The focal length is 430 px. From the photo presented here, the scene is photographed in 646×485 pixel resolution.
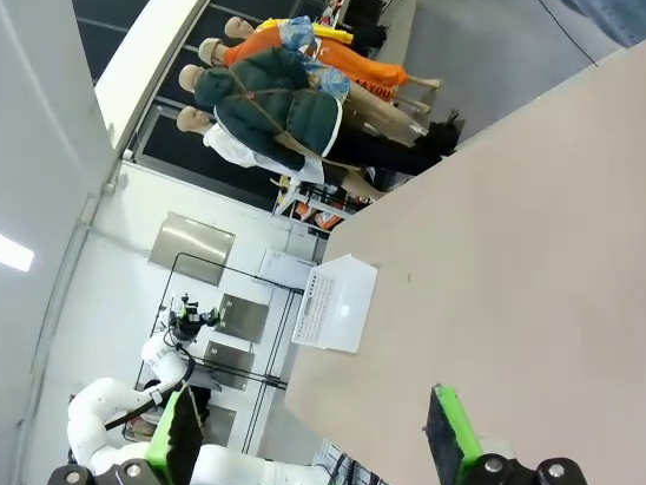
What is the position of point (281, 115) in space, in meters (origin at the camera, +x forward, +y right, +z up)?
(2.139, -0.212, 0.659)

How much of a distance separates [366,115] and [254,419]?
3.143 meters

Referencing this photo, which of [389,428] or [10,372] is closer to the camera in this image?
[389,428]

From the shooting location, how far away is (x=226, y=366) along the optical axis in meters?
4.075

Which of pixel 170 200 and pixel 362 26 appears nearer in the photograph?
pixel 170 200

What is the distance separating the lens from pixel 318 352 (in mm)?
1082

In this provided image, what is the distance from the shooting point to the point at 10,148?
7.036 ft

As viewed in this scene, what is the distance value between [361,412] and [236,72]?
1867 millimetres

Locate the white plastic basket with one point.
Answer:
(334, 303)

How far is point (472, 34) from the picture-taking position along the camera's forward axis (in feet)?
8.895

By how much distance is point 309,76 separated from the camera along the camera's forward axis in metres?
2.370

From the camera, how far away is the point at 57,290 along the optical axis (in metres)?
3.560

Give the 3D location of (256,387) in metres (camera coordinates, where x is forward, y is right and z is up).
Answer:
(4.125, -0.671, -1.466)

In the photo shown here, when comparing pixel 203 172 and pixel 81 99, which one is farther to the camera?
pixel 203 172

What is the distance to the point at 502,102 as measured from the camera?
215.1cm

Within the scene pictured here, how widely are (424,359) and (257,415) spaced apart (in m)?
3.876

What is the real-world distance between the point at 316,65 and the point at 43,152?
2.051 m

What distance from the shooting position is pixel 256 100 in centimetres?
208.1
